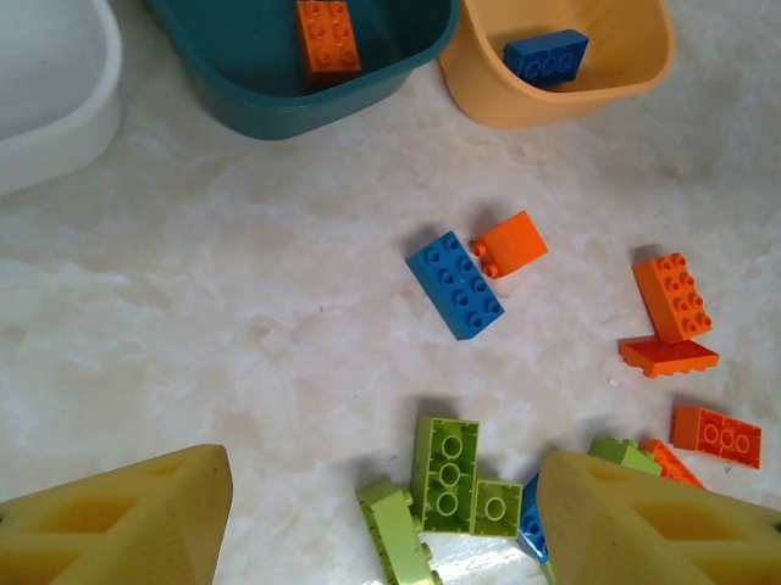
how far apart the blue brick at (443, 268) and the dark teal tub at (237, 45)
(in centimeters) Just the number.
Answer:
18.9
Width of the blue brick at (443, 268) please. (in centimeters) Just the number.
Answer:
3.4
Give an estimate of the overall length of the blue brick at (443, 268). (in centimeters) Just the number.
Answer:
6.1
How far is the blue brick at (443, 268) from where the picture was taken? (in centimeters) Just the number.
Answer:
30.0
